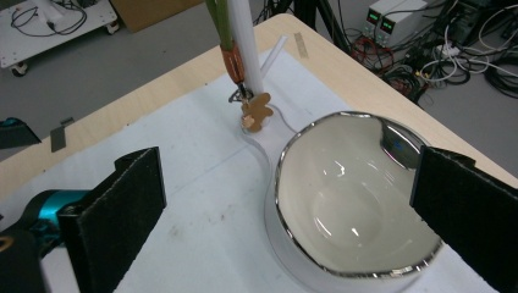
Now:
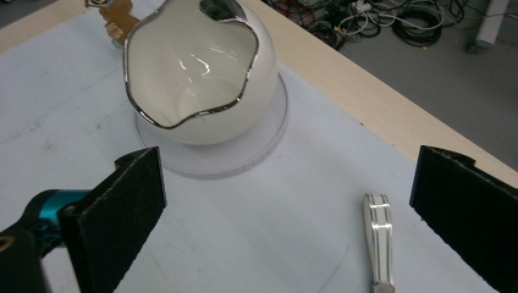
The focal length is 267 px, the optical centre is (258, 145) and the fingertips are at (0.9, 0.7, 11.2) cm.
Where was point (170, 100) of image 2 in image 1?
[303, 204]
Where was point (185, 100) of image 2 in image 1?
[318, 206]
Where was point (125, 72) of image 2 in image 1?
[276, 181]
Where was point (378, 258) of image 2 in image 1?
out of view
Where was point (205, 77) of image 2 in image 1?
[339, 179]
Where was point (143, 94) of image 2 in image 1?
[284, 201]
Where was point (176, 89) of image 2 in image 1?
[309, 192]
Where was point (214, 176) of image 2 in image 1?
out of view
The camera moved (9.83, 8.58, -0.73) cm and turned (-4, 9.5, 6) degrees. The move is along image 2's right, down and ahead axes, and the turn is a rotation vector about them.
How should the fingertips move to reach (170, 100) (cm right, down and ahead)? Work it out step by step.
In image 1: (303, 204)
Lens distortion: small
With the camera's turn undone = (303, 204) rotated by (4, -9.5, -6) degrees = (263, 181)
Disparity in x = 263 - 170 = 93 px
Pixels from centre = 263 - 258 = 5 px
Depth = (focal length * move right - pixels from centre * move ahead) / disparity = (267 * 9.83 - 5 * (-0.73)) / 93 = (2624.61 - (-3.65)) / 93 = 2628.26 / 93 = 28.3 cm
Right of the camera = (x - centre x) * depth / focal length = (170 - 258) * 28.3 / 267 = -9.3 cm
Down from the camera = (y - centre y) * depth / focal length = (100 - 145) * 28.3 / 267 = -4.8 cm
Offset = (right, down, depth) - fingertips = (-9.3, -4.8, 28.3) - (0.9, 0.7, 11.2) = (-10.2, -5.5, 17.1) cm
If I closed now, would that point be between the fingertips? no
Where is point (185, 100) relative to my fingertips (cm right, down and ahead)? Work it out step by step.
In image 1: (318, 206)
Lens distortion: small
With the camera's turn undone = (318, 206) rotated by (4, -9.5, -6) degrees = (277, 181)
Disparity in x = 277 - 185 = 92 px
Pixels from centre = 277 - 258 = 19 px
Depth = (focal length * move right - pixels from centre * move ahead) / disparity = (267 * 9.83 - 19 * (-0.73)) / 92 = (2624.61 - (-13.87)) / 92 = 2638.48 / 92 = 28.7 cm
Right of the camera: about -8.0 cm
Down from the camera: about -4.9 cm
Offset = (right, down, depth) - fingertips = (-8.0, -4.9, 28.7) - (0.9, 0.7, 11.2) = (-8.9, -5.6, 17.5) cm
If I closed now, would that point be between the fingertips? no
